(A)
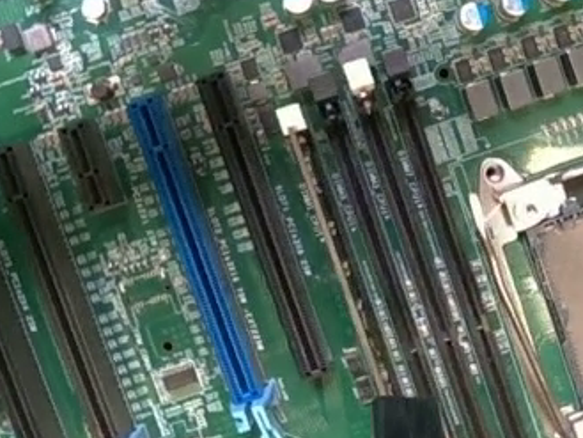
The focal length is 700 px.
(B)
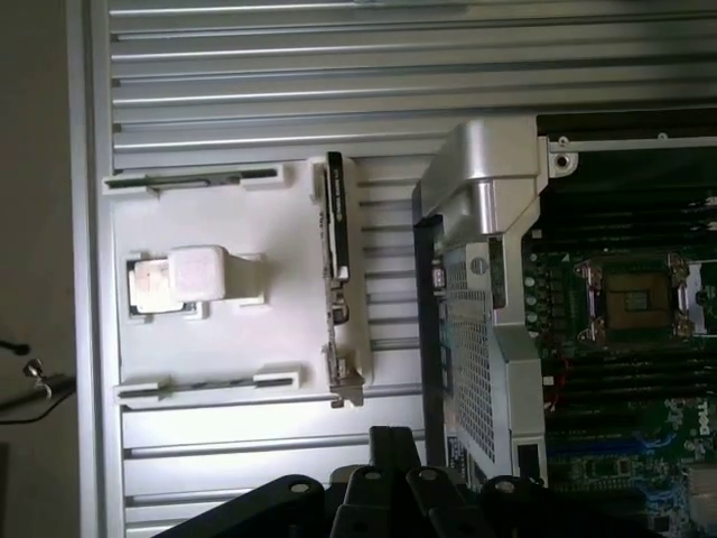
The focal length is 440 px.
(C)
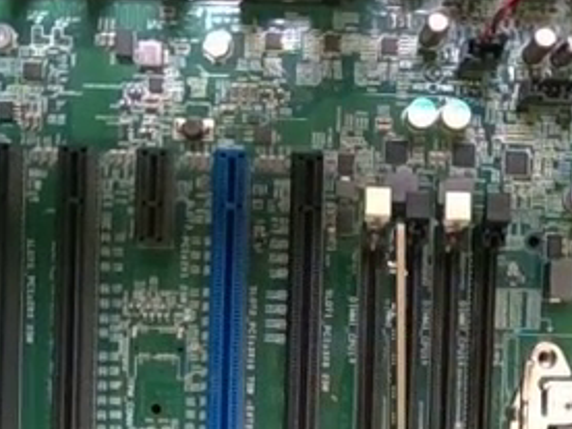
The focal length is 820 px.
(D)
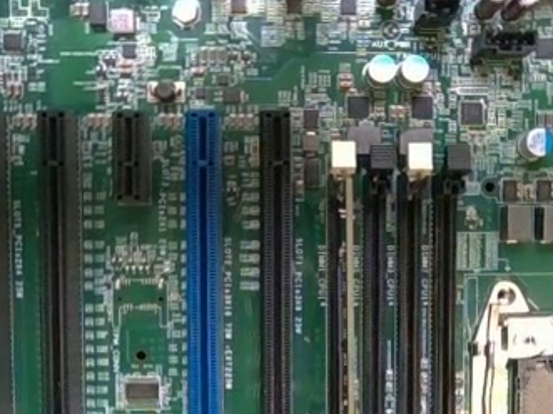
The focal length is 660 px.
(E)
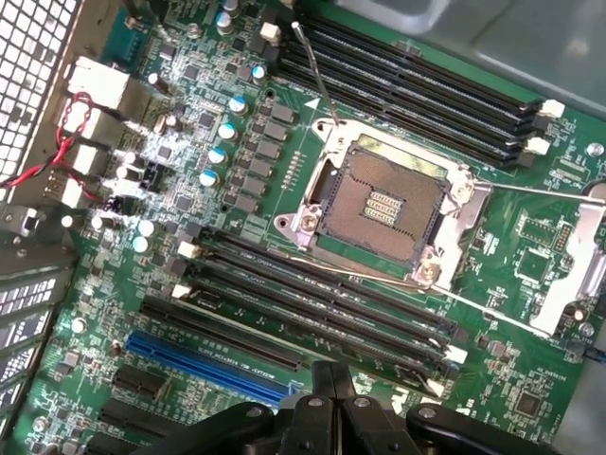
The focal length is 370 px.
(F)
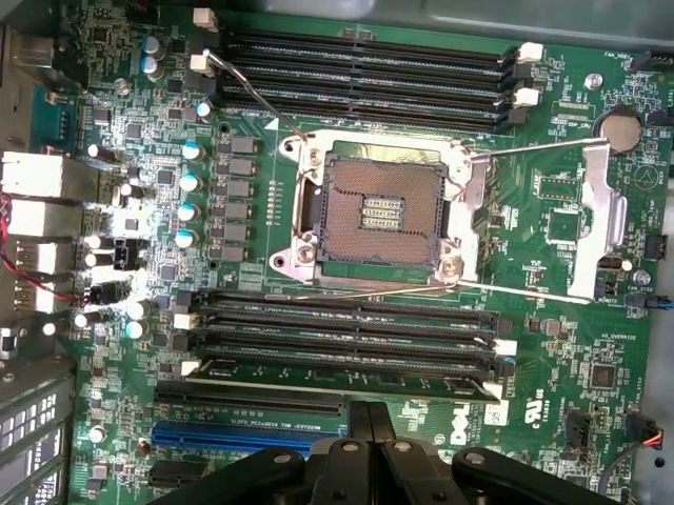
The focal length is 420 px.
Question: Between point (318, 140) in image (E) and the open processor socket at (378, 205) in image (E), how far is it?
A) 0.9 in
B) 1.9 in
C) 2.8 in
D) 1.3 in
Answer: B

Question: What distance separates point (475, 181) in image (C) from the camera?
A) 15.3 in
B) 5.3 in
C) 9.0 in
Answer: C

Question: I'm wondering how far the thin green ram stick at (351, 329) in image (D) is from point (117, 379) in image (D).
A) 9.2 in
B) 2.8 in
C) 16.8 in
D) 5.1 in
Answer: B

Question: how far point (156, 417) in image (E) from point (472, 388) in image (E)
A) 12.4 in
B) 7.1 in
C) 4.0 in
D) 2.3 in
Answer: B

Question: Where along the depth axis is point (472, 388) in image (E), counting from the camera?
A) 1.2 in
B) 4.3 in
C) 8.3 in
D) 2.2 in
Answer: C

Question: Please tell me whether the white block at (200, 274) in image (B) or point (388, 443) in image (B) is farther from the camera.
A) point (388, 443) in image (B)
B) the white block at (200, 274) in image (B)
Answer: B

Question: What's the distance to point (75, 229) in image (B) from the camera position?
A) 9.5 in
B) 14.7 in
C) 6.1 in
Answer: B

